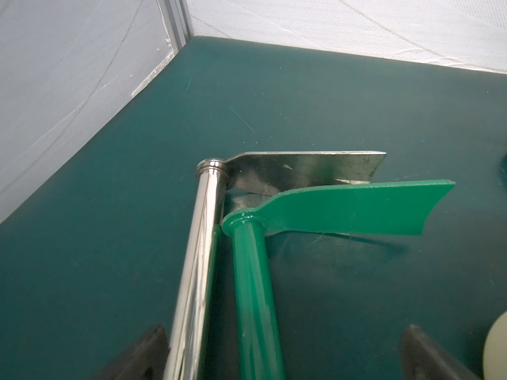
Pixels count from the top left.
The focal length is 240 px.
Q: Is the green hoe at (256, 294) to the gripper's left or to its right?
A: left
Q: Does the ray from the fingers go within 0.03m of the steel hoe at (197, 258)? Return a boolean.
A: false
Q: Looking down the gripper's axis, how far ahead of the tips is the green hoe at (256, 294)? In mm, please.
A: roughly 39mm
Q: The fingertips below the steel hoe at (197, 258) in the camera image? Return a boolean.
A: true
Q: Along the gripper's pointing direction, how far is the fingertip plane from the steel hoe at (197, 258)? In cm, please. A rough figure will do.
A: roughly 5cm
